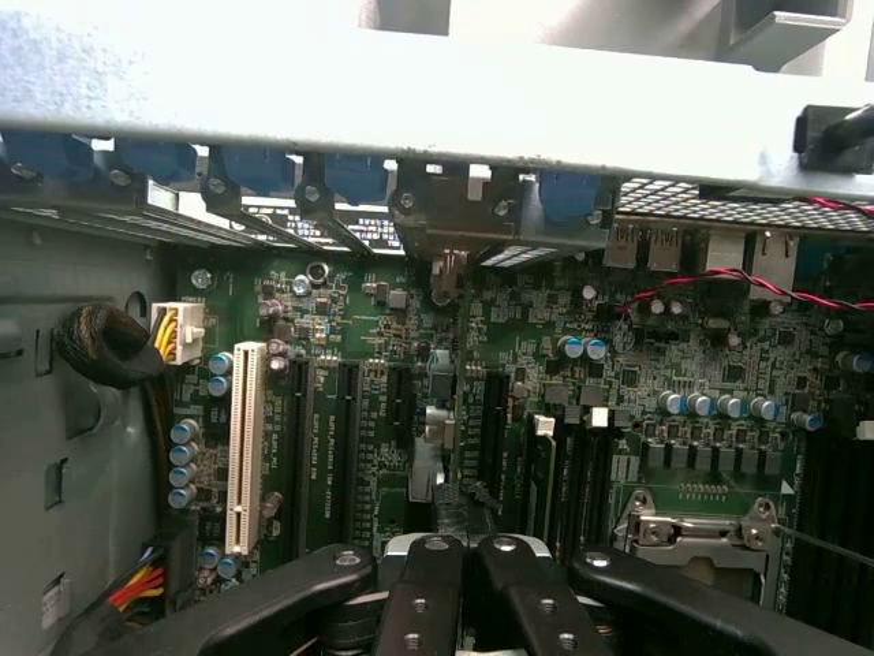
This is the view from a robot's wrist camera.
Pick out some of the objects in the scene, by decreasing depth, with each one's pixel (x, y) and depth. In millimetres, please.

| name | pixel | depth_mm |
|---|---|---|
| green motherboard | [541, 386] | 230 |
| black cable bundle | [100, 342] | 164 |

